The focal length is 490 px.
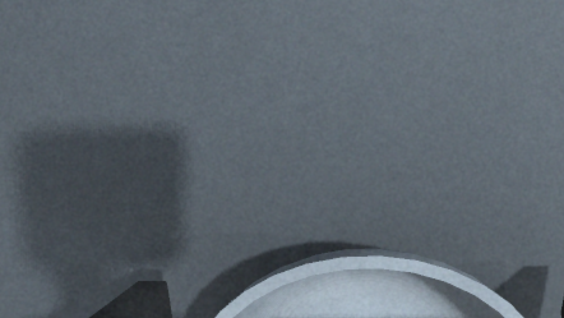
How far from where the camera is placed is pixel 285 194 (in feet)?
0.408

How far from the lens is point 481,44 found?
10.6 cm

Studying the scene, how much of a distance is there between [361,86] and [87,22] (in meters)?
0.063

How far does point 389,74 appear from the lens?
0.363 feet

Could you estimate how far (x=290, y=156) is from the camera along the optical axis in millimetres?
121

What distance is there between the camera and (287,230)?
128 millimetres

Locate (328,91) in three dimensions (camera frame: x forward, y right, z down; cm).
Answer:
(11.4, 1.1, -1.6)

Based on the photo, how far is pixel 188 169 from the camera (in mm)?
125

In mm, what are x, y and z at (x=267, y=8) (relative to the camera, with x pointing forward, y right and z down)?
(109, -3, -33)

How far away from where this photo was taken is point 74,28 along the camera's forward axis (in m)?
0.116

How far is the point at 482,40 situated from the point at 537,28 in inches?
0.46

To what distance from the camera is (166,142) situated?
4.85 inches

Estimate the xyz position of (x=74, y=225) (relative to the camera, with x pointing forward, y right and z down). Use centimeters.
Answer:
(13.5, -5.4, 1.8)

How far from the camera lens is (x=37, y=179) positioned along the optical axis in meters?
0.131
